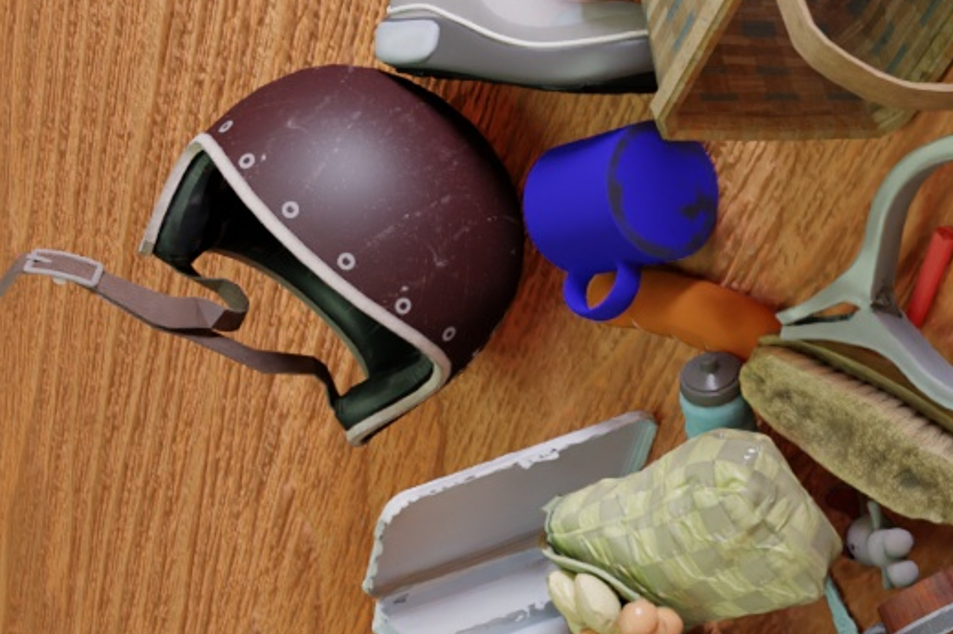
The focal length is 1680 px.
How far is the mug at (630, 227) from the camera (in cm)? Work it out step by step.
Edge pixels: (536, 249), (709, 154)
Real size ≈ 11.4 cm
Size in pixels = sqrt((709 - 536)^2 + (249 - 154)^2) = 197 px
Distance = focal length * real size / size in pixels = 1680 * 11.4 / 197 = 97.2 cm
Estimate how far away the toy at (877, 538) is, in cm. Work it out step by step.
Edge pixels: (849, 521), (919, 576)
Real size ≈ 4.8 cm
Size in pixels = sqrt((919 - 849)^2 + (576 - 521)^2) = 89 px
Distance = focal length * real size / size in pixels = 1680 * 4.8 / 89 = 90.6 cm
